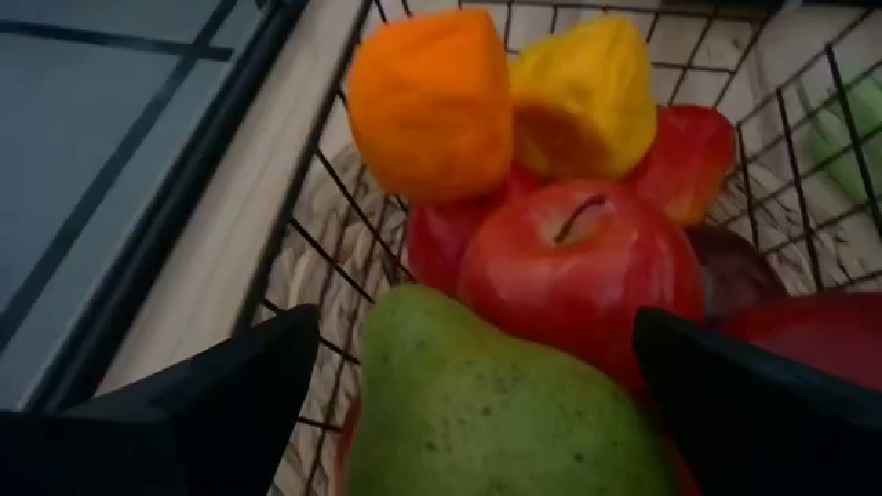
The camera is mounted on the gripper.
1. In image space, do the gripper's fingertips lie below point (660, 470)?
no
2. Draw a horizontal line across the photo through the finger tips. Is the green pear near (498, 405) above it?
no
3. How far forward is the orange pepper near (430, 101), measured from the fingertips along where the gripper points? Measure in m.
0.057 m
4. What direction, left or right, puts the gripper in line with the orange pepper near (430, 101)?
left
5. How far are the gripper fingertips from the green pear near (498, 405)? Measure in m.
0.025 m
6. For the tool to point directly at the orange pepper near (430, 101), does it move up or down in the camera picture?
up
